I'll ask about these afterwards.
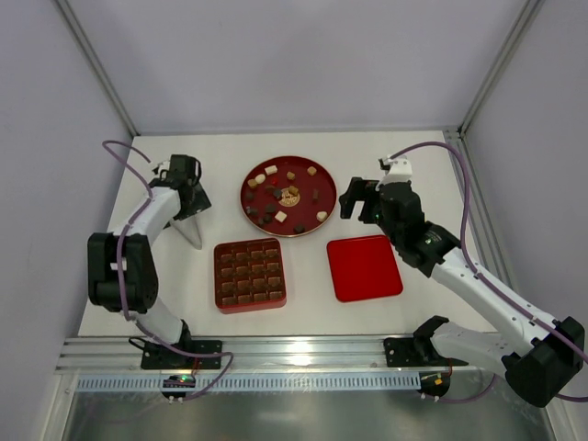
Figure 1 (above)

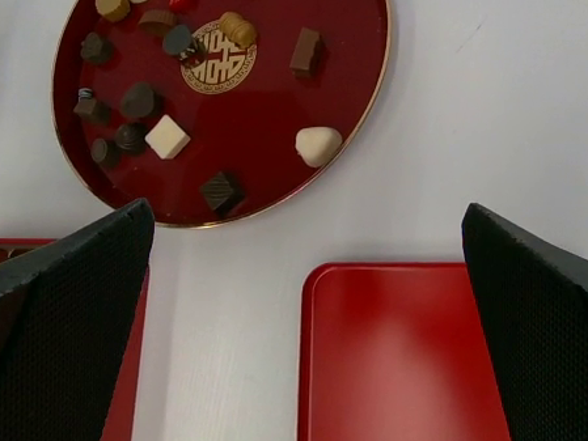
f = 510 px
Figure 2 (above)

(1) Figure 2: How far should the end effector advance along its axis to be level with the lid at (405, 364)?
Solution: 1.0 in.
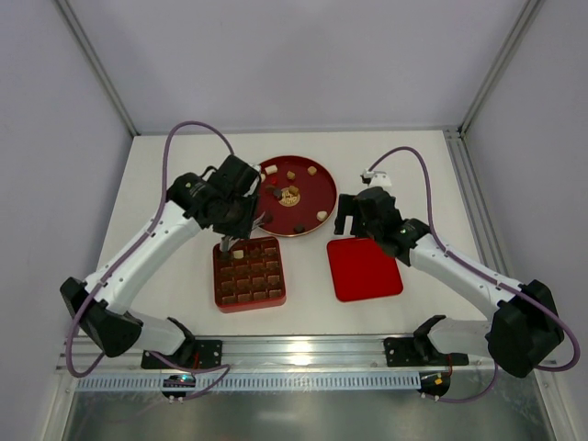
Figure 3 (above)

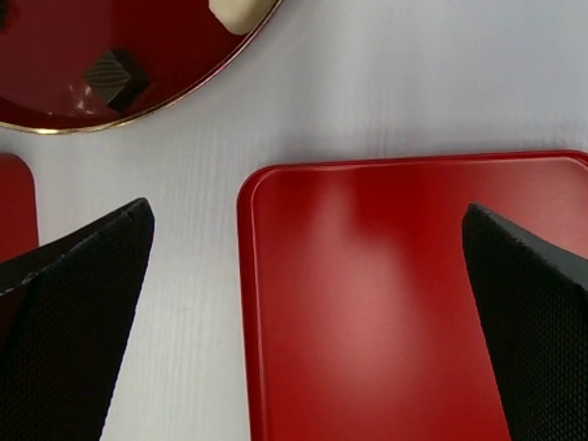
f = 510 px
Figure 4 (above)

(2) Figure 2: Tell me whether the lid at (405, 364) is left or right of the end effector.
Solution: Right.
